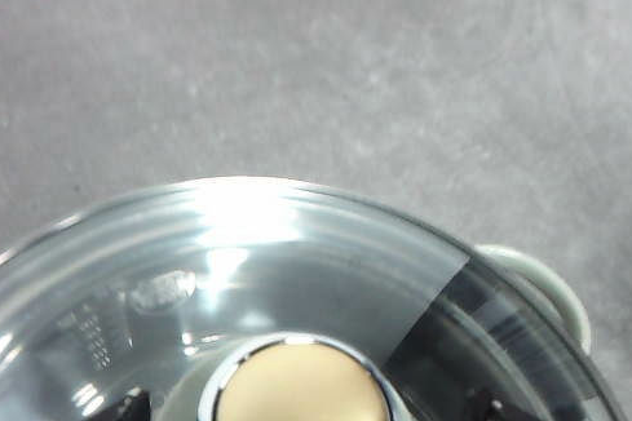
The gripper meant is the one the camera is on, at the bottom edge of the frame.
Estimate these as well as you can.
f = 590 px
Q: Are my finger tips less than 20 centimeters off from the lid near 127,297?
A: Yep.
